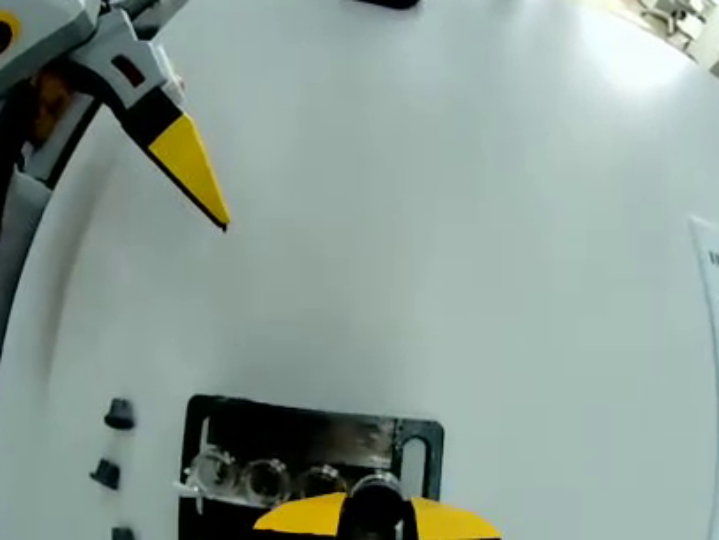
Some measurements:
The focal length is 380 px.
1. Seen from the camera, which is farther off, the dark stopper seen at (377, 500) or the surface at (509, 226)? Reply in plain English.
The surface at (509, 226) lies farther out.
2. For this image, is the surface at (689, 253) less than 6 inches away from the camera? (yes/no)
No
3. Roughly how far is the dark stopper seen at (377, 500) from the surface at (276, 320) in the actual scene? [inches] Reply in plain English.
Just about 4.7 inches.
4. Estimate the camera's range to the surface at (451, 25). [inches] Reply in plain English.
The camera is 13.3 inches from the surface at (451, 25).
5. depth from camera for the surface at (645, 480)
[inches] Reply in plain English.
About 6.4 inches.
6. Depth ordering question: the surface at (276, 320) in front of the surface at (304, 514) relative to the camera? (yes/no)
No
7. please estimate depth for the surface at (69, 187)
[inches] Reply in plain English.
The surface at (69, 187) sits about 9.8 inches away.
